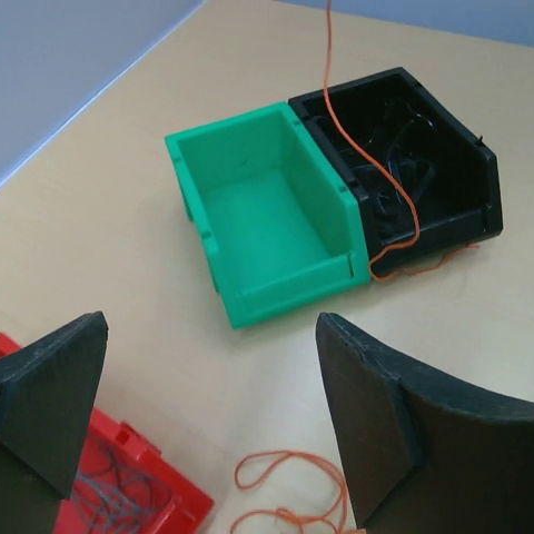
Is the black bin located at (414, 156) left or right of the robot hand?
right
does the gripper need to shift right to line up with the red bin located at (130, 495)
no
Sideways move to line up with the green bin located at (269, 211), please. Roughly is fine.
5 cm to the right
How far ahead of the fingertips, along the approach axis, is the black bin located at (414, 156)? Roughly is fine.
26 cm
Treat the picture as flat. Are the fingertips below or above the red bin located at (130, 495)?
above
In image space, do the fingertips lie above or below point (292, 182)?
below
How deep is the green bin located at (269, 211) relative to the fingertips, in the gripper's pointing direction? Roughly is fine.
24 cm
